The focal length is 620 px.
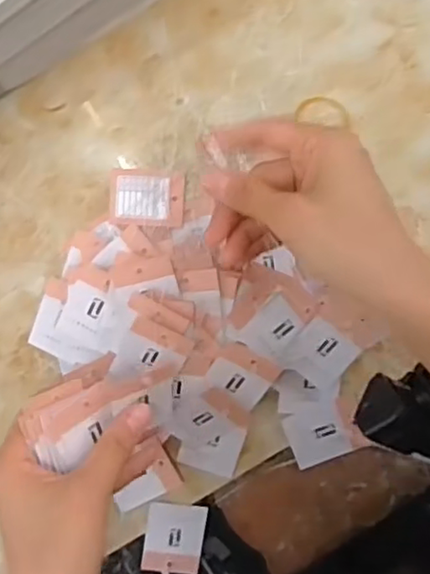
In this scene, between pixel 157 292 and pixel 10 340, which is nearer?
pixel 157 292

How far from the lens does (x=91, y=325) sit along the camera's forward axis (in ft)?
1.307

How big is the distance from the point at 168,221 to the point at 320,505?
212 mm

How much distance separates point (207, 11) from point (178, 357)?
233 mm

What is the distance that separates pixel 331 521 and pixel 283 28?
12.97 inches

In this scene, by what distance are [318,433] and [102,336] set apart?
15.6 cm

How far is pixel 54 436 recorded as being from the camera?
345 mm

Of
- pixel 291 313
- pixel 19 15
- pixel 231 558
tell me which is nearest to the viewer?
pixel 19 15

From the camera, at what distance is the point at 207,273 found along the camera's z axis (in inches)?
15.46

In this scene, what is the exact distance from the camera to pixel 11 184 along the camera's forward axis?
1.384ft

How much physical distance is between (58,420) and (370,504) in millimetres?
219

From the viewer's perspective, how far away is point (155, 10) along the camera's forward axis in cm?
40.9

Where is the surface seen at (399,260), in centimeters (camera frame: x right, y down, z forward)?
(8.0, -1.3, 28.9)

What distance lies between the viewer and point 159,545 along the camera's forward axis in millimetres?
434

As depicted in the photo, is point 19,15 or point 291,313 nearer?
point 19,15

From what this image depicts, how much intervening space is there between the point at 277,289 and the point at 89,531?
0.578 feet

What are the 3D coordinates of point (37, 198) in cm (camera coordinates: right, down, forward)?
(-12.6, -6.3, 42.2)

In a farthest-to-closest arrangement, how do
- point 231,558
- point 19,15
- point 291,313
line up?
point 231,558 > point 291,313 > point 19,15

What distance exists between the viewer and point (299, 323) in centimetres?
40.4

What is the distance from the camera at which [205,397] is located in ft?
1.299

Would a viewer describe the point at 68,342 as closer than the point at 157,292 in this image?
No

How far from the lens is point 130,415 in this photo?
34.7 cm

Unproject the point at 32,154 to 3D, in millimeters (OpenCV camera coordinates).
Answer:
(-130, -93, 420)
